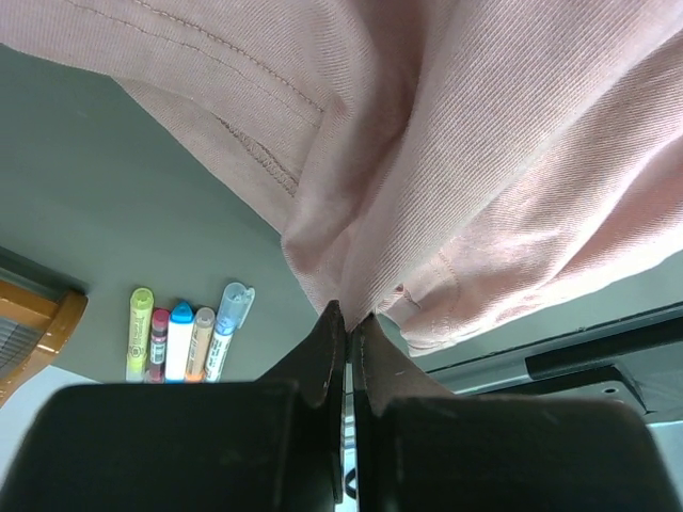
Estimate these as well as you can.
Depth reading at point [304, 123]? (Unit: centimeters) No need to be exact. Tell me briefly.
It's roughly 13 cm from the lens.

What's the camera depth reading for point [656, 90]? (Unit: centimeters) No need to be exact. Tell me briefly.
11 cm from the camera.

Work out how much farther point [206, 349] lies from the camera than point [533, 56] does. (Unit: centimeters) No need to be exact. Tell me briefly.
I'd say 17 cm.

